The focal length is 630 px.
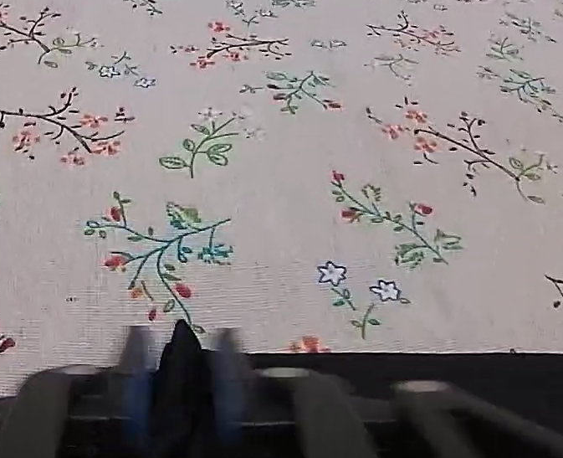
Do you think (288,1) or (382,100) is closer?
(382,100)

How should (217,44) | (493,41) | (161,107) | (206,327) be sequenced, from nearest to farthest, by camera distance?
1. (206,327)
2. (161,107)
3. (217,44)
4. (493,41)

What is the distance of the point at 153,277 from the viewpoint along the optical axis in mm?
161

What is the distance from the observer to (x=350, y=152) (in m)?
0.214

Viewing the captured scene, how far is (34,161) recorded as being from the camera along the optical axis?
187mm

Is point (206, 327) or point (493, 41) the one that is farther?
point (493, 41)

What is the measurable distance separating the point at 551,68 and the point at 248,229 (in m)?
0.211

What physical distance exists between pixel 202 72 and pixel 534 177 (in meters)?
0.135

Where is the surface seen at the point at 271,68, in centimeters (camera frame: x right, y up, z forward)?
(-0.3, 6.6, 25.1)

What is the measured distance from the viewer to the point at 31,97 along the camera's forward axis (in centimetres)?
21.3

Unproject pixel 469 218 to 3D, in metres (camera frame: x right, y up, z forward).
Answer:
(0.061, 0.003, 0.196)

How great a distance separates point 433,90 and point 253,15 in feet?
0.310

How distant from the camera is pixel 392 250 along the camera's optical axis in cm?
18.1

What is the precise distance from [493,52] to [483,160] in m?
0.107

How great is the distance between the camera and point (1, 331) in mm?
140

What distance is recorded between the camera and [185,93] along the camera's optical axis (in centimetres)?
22.7

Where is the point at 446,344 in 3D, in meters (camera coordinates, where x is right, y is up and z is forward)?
(0.043, -0.030, 0.157)

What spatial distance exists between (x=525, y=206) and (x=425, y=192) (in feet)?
0.124

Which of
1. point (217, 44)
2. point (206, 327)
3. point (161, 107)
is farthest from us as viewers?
point (217, 44)

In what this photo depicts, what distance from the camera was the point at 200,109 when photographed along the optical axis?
22.1cm

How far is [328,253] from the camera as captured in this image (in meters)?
0.177

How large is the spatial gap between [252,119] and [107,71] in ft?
0.204

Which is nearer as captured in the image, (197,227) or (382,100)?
(197,227)
